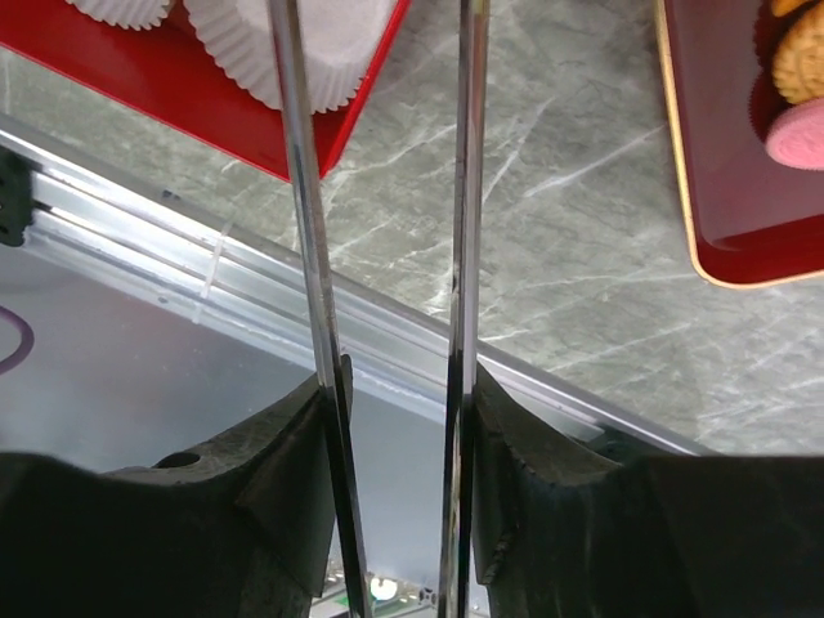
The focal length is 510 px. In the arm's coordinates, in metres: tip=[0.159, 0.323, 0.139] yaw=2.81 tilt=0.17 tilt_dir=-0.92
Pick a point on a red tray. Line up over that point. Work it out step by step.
Red tray: pixel (159, 71)
Going straight down, the gripper lands at: (450, 158)
Offset right in the image ≈ -0.106 m
Offset up in the image ≈ 0.050 m
Image right, in the arm's axes = (cos(yaw), sin(yaw)) = (cos(2.81), sin(2.81)) = (-0.946, 0.326)
Image up, in the arm's axes = (-sin(yaw), cos(yaw)) = (-0.326, -0.946)
Move = offset right * image right + offset up * image up = -0.106 * (-0.946, 0.326) + 0.050 * (-0.326, -0.946) = (0.084, -0.082) m
New position = tip + move = (0.159, 0.323) + (0.084, -0.082) = (0.243, 0.241) m
Length of the move = sqrt(0.084^2 + (-0.082)^2) = 0.117 m
Lined up before moving (within 0.02 m)? 0.117 >= 0.02, so no
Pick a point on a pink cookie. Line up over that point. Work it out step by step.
Pink cookie: pixel (796, 134)
Going straight down, the gripper lands at: (450, 158)
Offset right in the image ≈ 0.133 m
Offset up in the image ≈ 0.029 m
Image right, in the arm's axes = (cos(yaw), sin(yaw)) = (cos(2.81), sin(2.81)) = (-0.946, 0.326)
Image up, in the arm's axes = (-sin(yaw), cos(yaw)) = (-0.326, -0.946)
Move = offset right * image right + offset up * image up = 0.133 * (-0.946, 0.326) + 0.029 * (-0.326, -0.946) = (-0.135, 0.016) m
New position = tip + move = (0.159, 0.323) + (-0.135, 0.016) = (0.024, 0.339) m
Length of the move = sqrt((-0.135)^2 + 0.016^2) = 0.136 m
Lined up before moving (within 0.02 m)? 0.136 >= 0.02, so no
